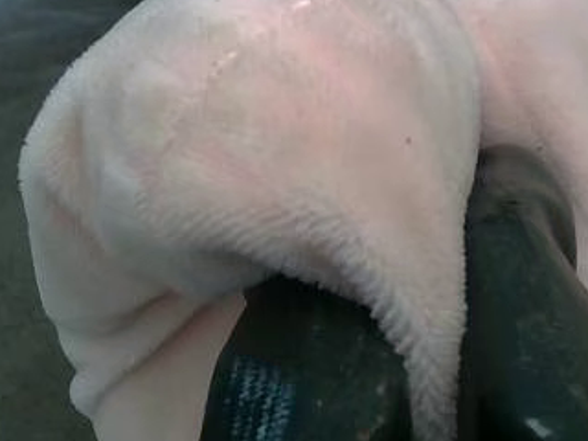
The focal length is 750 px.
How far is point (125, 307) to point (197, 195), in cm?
4.3 centimetres
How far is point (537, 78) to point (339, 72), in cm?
4.8 centimetres
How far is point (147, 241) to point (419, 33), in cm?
3.3 centimetres
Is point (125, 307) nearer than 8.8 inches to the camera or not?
Yes
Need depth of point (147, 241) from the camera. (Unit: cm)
6.7 centimetres
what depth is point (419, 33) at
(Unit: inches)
2.8 inches
